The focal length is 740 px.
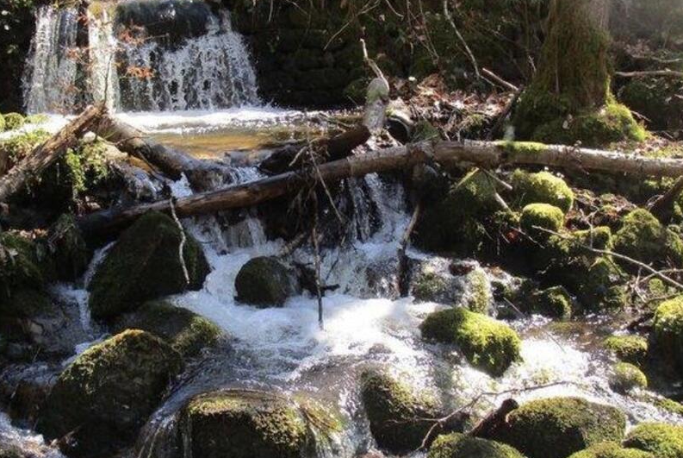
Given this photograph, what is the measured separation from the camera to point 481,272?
745 centimetres

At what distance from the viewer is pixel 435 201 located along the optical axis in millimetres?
8527

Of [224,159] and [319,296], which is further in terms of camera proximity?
[224,159]

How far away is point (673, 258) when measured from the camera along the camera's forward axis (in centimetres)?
769

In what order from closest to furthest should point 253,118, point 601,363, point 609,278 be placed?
point 601,363 → point 609,278 → point 253,118

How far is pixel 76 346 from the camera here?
20.3ft

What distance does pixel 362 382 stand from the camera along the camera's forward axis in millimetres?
5417

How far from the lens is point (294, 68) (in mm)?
13804

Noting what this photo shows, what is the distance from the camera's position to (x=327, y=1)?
1406 cm

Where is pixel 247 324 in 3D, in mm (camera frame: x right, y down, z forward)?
(-841, 858, 6591)

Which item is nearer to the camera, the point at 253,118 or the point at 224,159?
the point at 224,159

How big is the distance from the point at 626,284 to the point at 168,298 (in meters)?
4.53

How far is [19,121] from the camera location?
10.8 m

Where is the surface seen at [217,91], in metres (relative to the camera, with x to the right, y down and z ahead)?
(-2.21, -2.44, 13.28)

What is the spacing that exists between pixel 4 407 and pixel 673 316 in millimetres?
5440

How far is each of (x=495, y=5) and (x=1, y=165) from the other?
32.5 feet

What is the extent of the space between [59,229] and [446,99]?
6301 mm

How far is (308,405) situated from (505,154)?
4.21 meters

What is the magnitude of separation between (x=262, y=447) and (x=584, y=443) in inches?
83.3

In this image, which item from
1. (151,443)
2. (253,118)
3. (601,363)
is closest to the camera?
(151,443)

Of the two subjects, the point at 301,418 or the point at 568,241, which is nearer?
the point at 301,418

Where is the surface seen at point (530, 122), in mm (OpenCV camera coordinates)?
(2453, -1387, 9542)

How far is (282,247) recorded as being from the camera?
308 inches
